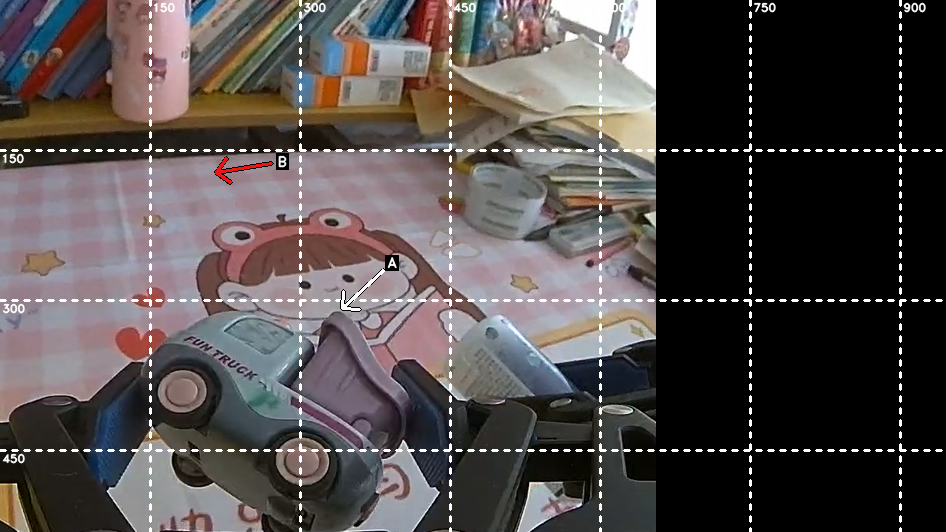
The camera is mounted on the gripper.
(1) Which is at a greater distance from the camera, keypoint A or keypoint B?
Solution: keypoint B
